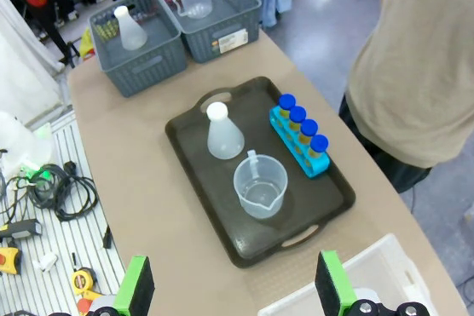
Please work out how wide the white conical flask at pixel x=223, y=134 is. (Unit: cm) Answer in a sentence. A grasp on the white conical flask at pixel x=223, y=134 requires a jaw opening of about 6.9 centimetres.
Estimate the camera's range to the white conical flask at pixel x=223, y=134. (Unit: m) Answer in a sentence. In camera coordinates, the white conical flask at pixel x=223, y=134 has a depth of 0.623 metres.
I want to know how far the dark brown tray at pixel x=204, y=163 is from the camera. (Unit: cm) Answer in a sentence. The estimated depth of the dark brown tray at pixel x=204, y=163 from the camera is 69.8 centimetres.
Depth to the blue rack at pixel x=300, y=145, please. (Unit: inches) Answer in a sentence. Measured from the camera, the blue rack at pixel x=300, y=145 is 24.5 inches away.
